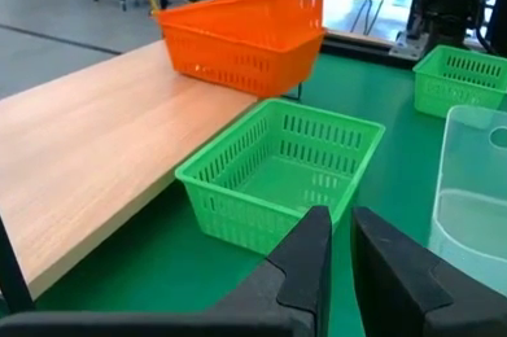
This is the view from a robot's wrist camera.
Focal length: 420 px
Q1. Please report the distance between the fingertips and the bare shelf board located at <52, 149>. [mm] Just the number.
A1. 262

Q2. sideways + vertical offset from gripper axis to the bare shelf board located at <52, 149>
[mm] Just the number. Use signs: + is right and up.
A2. [-186, -42]

